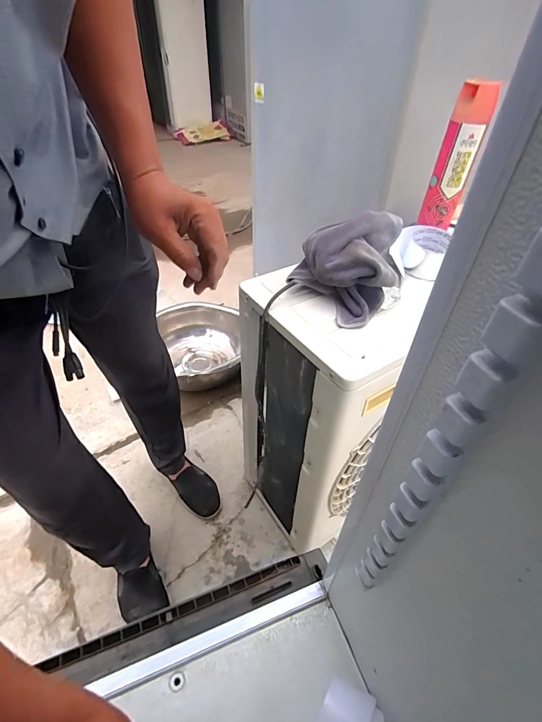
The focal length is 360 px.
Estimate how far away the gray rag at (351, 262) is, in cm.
59.4
